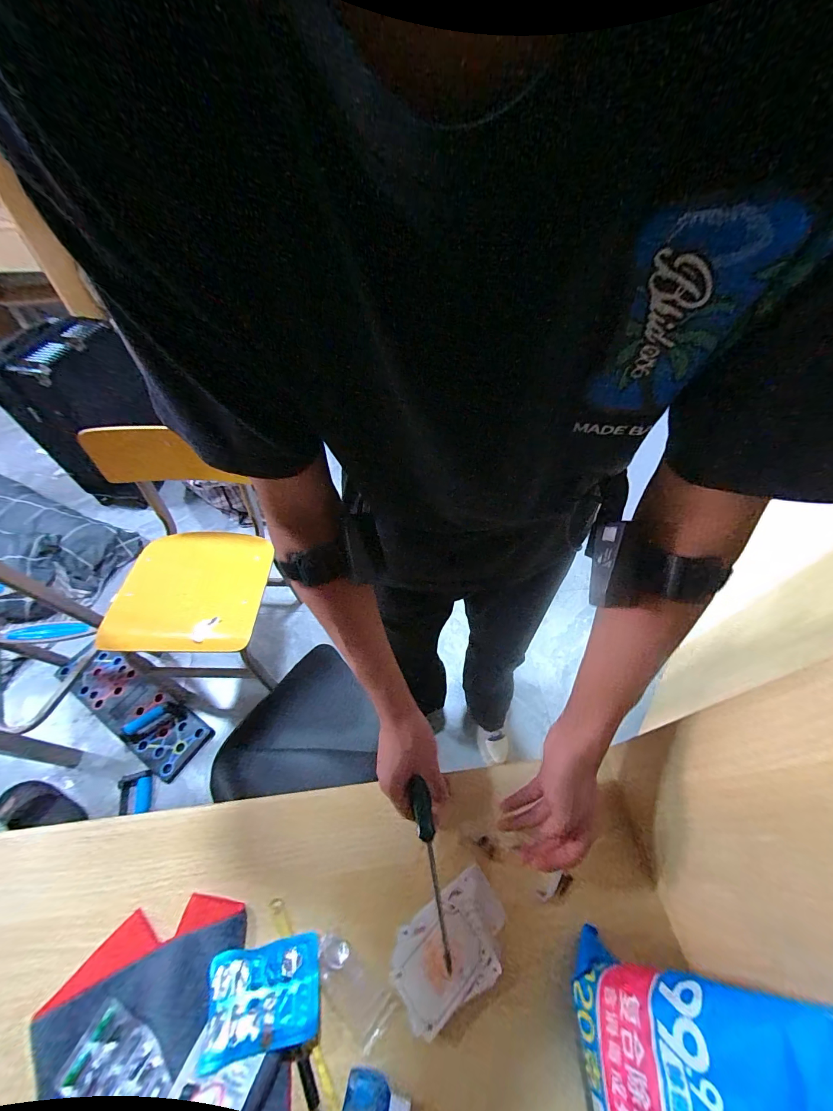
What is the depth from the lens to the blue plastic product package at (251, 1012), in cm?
33.8
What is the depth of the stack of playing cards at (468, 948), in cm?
36.9
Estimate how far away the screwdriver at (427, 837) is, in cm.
38.0
